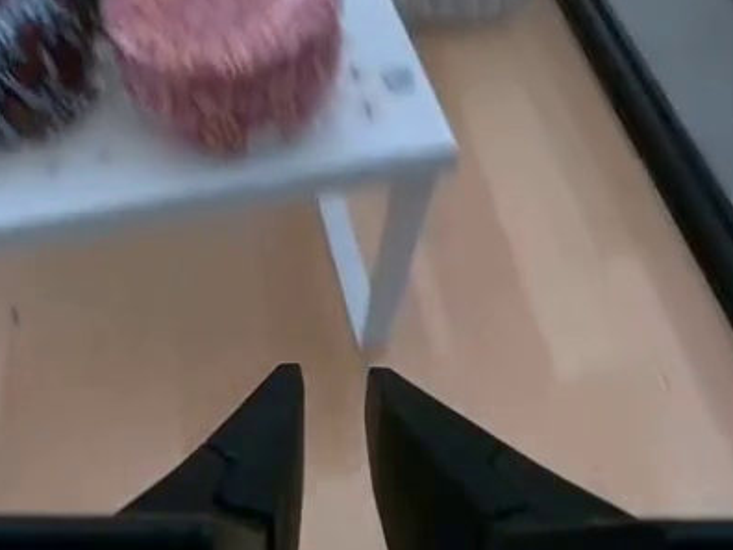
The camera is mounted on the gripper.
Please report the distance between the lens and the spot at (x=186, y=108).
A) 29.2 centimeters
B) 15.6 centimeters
B)
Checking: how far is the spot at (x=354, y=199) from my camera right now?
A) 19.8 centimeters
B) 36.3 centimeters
B)
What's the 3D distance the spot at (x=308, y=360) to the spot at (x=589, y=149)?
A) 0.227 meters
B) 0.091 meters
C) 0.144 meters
A)
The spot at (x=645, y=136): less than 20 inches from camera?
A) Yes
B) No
A)
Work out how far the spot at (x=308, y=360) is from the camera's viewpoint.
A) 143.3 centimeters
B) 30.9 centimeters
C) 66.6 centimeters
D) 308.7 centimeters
B)
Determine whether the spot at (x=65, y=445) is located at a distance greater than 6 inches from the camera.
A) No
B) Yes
B)
